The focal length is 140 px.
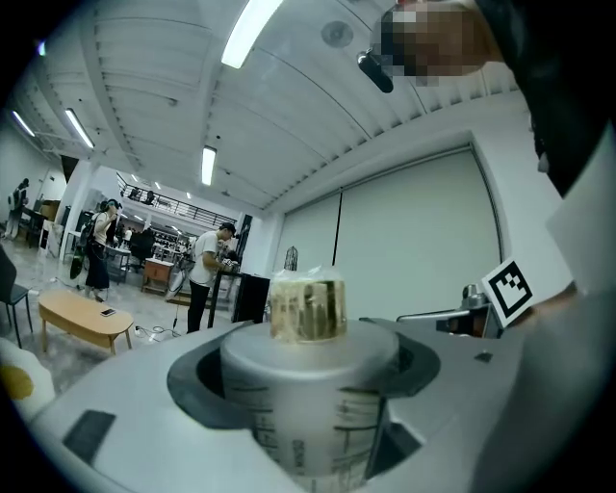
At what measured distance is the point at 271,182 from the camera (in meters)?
2.82

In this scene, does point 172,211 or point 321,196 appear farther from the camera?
point 172,211

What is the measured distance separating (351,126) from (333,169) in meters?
0.66

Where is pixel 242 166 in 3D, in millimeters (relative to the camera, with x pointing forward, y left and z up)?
(2385, 1213, 1511)

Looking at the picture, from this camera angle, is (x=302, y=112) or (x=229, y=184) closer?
(x=302, y=112)

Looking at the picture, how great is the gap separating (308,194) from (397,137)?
5.303 ft

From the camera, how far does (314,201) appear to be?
103.55 inches

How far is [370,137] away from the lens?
4.773ft

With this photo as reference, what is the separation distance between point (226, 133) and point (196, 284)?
6.953 ft

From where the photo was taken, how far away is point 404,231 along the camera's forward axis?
4.174 feet

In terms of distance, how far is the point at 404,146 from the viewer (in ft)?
3.75

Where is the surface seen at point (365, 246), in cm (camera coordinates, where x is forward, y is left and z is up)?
(160.6, -67.3, -0.4)

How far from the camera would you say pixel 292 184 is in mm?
2774

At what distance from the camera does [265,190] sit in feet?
10.28

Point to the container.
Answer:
[306,395]

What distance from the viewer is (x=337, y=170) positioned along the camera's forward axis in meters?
1.90

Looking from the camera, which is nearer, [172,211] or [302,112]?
[302,112]

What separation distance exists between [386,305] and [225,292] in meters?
1.76
